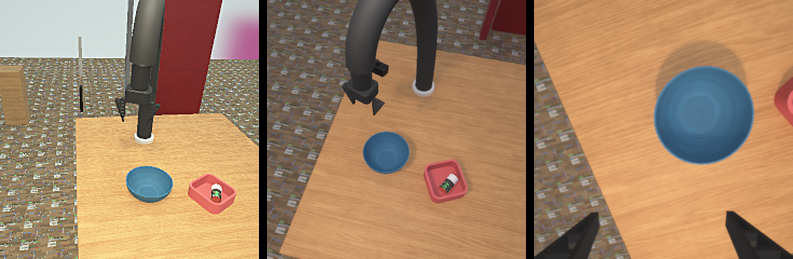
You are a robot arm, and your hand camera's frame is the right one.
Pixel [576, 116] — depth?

36.5 cm.

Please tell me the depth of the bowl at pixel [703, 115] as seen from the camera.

35.6 cm.

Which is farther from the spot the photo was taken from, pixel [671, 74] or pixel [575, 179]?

Pixel [575, 179].

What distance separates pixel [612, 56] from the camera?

33.8 cm.

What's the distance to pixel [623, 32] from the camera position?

32.8 cm.

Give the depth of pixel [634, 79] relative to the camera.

34.7 cm.

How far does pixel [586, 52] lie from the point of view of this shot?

33.7 cm.

